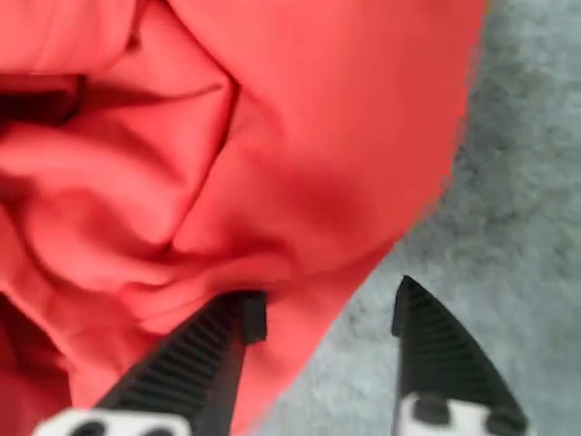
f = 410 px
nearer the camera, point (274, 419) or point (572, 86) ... Point (572, 86).
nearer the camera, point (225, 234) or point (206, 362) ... Point (206, 362).
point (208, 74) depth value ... 12.6 centimeters.
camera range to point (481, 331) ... 13.7 centimeters.
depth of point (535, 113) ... 12.2 centimeters.
